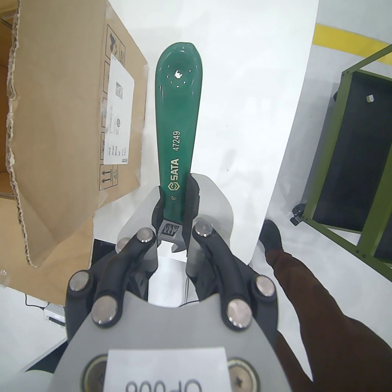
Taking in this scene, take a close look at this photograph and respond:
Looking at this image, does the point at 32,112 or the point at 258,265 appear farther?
the point at 258,265

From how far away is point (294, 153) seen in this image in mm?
944

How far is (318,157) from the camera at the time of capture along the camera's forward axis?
0.939 meters

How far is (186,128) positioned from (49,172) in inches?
4.23

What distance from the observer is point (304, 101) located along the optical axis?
0.885 meters

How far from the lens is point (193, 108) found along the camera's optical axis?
0.271ft

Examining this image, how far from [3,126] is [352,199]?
4.035 ft

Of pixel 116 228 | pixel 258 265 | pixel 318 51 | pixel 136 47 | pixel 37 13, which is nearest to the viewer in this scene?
pixel 37 13

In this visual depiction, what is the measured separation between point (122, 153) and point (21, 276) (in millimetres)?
206

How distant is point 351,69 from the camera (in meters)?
0.719

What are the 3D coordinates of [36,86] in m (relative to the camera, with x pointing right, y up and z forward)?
(-0.101, 0.070, 0.095)

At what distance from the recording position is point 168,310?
0.195 ft

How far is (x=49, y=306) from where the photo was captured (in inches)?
45.14

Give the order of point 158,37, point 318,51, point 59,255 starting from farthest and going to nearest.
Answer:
point 318,51
point 158,37
point 59,255

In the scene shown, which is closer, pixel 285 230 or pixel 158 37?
pixel 158 37

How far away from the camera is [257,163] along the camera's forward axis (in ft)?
1.102

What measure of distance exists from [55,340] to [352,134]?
226.1cm

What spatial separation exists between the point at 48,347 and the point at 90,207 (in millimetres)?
1881

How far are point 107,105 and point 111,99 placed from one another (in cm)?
1.5

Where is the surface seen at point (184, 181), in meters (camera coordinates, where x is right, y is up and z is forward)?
(-0.008, 0.009, 0.113)

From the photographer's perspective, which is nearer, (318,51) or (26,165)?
(26,165)

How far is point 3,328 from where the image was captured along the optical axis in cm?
119.6

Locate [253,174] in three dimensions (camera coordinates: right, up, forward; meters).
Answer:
(0.105, 0.040, 0.341)
